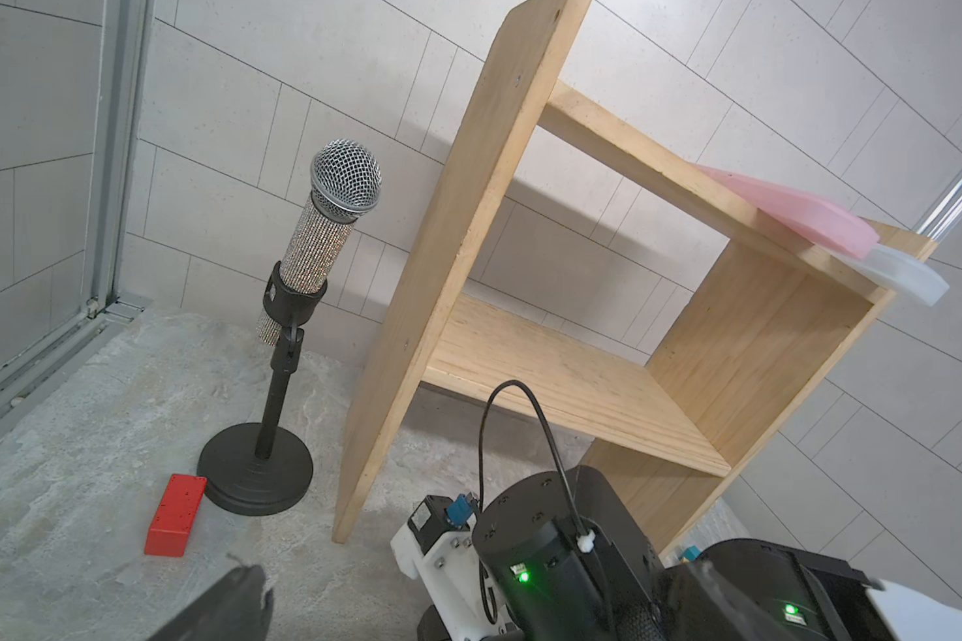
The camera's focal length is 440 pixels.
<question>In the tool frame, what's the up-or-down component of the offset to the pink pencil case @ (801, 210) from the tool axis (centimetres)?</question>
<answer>up: 1.9</answer>
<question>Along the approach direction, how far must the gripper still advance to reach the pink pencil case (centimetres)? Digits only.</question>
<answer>25.9</answer>
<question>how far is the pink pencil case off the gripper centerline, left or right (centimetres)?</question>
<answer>right: 23.9</answer>
